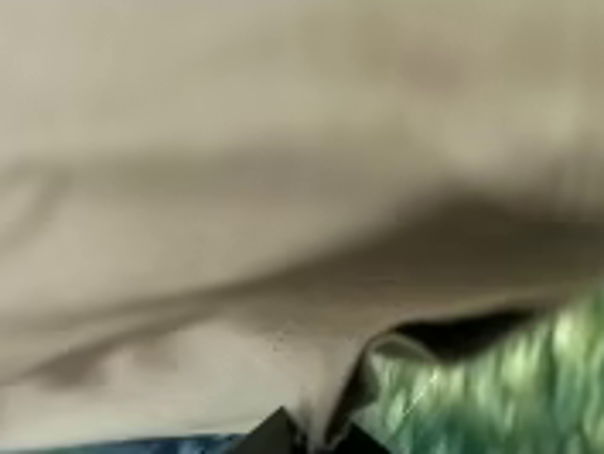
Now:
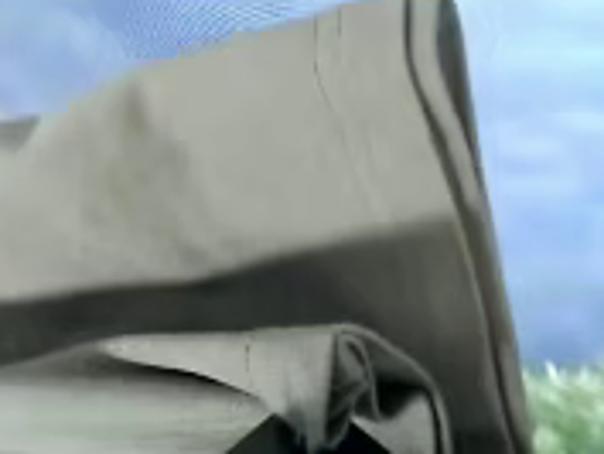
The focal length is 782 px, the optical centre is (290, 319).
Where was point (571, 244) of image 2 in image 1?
out of view
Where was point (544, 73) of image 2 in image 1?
out of view
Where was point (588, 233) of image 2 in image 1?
out of view
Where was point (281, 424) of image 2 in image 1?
on the gripper
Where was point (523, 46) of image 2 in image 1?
out of view
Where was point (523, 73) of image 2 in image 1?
out of view
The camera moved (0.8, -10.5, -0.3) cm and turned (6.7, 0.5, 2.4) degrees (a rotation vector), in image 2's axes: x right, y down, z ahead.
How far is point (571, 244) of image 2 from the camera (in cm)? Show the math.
Match in image 1: out of view, so can't triangulate
Depth ≈ 18.3 cm
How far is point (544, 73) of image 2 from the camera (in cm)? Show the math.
Match in image 1: out of view, so can't triangulate
Depth ≈ 17.2 cm
